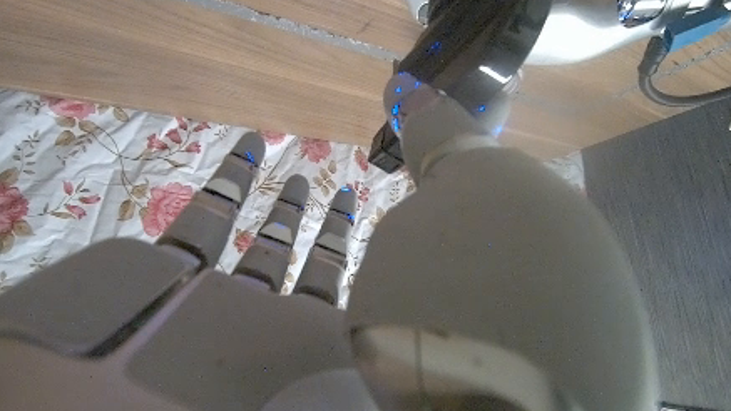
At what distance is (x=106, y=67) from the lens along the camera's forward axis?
0.444 meters

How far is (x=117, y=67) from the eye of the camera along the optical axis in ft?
1.464

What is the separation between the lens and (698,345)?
1.614 m

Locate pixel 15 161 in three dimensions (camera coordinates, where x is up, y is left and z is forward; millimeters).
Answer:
(52, 444, 461)

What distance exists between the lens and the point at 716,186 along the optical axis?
158.2cm

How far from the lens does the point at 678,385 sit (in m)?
1.660

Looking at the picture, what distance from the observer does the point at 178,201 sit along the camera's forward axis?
0.551 metres

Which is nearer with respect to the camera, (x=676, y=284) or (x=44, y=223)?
(x=44, y=223)

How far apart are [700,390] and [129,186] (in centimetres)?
217.4

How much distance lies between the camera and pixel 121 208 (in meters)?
0.511

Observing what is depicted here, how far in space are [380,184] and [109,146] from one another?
17.98 inches

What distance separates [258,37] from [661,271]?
1.995 m

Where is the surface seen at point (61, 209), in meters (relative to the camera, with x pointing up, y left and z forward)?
(-0.005, 0.398, 0.476)

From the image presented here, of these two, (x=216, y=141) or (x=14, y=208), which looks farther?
(x=216, y=141)

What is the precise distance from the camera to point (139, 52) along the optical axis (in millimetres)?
425

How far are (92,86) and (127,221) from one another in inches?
6.65

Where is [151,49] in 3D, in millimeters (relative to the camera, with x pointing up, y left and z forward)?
(165, 246, 422)

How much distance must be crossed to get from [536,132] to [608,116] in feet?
0.418

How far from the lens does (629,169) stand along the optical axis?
1.838 metres

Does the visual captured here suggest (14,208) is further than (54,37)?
Yes

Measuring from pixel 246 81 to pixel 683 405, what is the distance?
6.978 feet

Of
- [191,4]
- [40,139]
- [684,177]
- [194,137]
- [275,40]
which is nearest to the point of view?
[191,4]

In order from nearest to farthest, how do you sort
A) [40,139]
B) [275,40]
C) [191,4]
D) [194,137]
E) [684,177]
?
[191,4] → [275,40] → [40,139] → [194,137] → [684,177]
